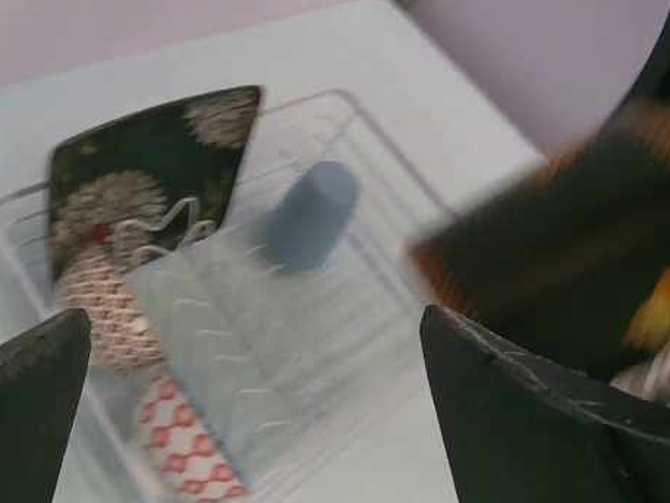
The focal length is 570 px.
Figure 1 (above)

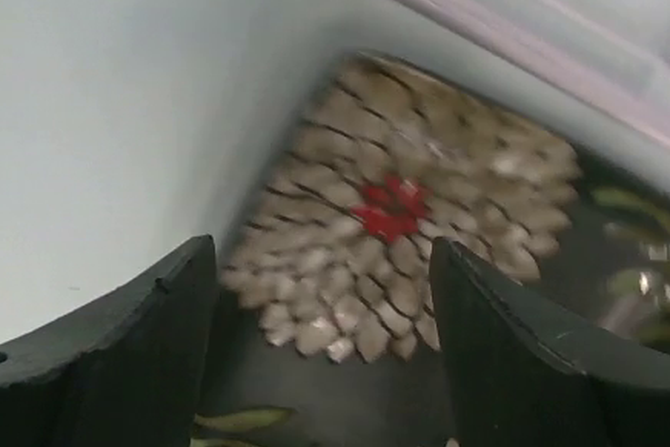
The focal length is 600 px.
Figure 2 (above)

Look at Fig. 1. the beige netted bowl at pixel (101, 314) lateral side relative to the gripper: left
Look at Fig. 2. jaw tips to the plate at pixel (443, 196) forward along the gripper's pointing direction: 53mm
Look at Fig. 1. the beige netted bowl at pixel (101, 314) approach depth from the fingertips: 149mm
